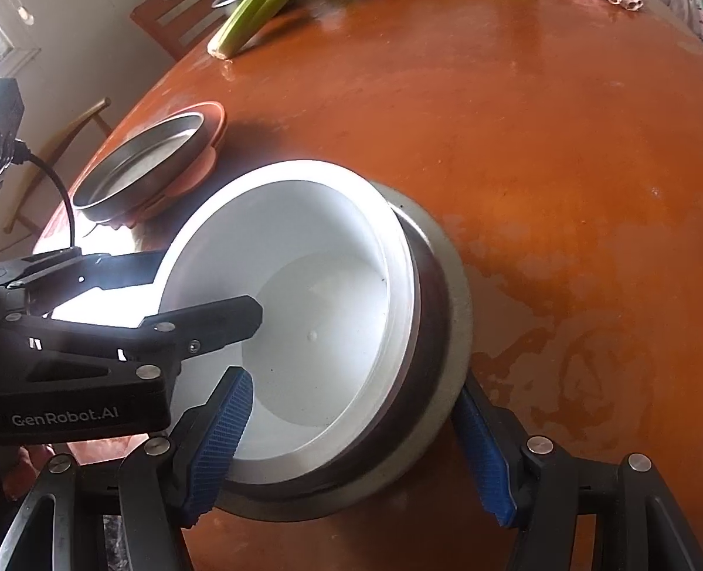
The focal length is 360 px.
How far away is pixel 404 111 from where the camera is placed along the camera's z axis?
245mm

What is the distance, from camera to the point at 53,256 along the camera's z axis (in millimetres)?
149

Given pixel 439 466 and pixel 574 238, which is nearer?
pixel 439 466

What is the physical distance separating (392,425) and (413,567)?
0.08m

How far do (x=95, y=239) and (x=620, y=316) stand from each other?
41.7cm

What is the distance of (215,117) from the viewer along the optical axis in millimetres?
262

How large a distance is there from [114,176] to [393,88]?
0.894ft

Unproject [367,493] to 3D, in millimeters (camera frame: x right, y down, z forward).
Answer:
(5, 63, 97)

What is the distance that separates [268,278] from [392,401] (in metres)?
0.10

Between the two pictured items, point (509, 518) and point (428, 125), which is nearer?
point (509, 518)

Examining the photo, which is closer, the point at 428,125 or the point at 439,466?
the point at 439,466

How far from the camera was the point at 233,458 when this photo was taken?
94 millimetres

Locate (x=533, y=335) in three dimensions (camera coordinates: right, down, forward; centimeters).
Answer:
(8.1, 2.3, 14.7)

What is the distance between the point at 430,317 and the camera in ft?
0.37

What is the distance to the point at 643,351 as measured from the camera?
12.5 cm

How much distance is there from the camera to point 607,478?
62 mm

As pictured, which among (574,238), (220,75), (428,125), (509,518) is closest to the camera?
(509,518)

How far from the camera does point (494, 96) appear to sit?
229 mm

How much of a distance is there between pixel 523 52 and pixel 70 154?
121.1 cm

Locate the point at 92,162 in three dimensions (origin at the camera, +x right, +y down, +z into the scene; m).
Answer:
(-0.385, -0.180, 0.414)

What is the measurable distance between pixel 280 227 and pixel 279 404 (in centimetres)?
7.7

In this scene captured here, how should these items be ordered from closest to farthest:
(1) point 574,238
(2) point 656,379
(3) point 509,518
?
1. (3) point 509,518
2. (2) point 656,379
3. (1) point 574,238

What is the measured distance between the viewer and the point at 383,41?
31.6cm
